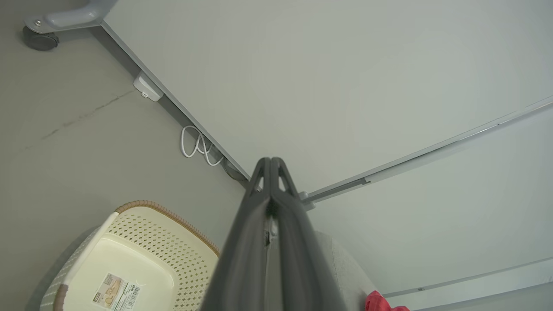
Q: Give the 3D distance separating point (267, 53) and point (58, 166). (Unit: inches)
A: Best guess: 22.6 inches.
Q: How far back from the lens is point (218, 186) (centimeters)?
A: The depth is 84.0 centimeters.
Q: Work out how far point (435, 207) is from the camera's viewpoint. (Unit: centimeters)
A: Depth: 94.8 centimeters.
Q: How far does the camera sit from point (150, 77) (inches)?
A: Somewhere near 26.9 inches.
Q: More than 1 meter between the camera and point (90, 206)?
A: No.
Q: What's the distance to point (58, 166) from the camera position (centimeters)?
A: Approximately 42.4 centimeters.
